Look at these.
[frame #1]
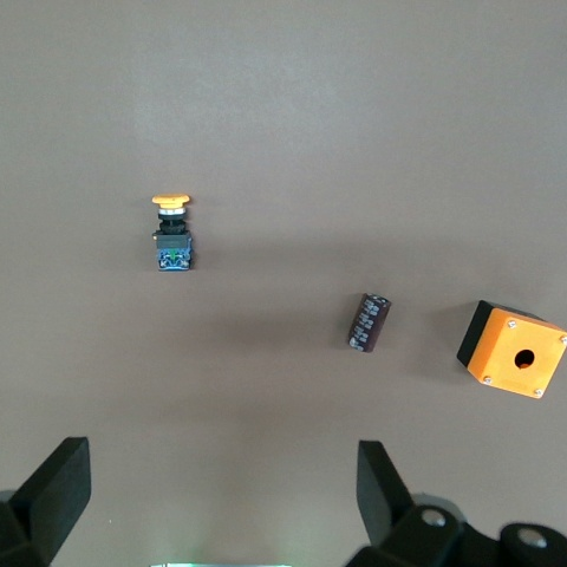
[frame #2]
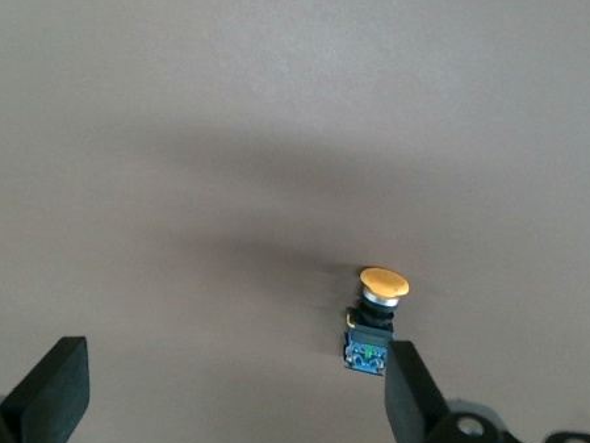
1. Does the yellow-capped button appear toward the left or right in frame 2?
Right
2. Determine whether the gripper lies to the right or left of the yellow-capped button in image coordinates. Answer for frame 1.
Right
